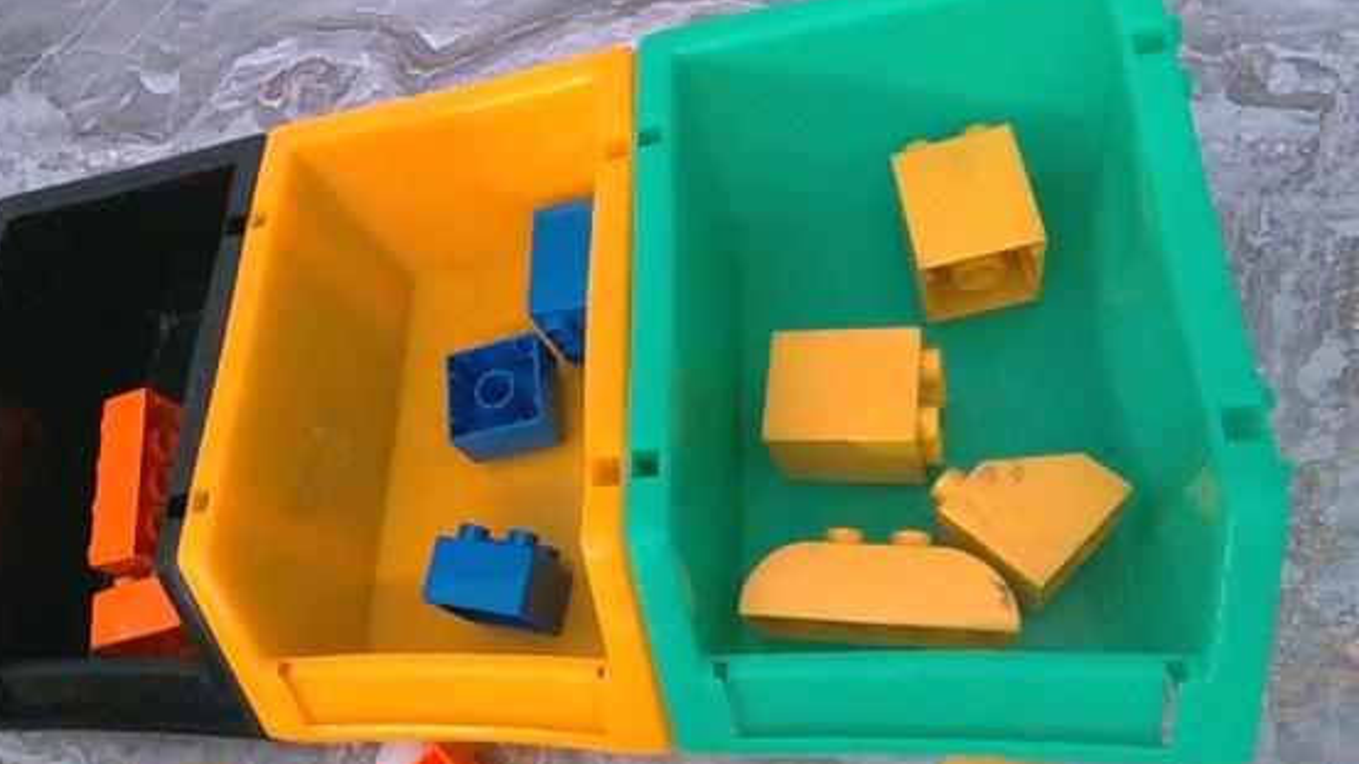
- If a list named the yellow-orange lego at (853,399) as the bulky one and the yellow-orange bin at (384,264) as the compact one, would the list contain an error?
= yes
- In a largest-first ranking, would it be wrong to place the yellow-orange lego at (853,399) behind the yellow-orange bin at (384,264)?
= no
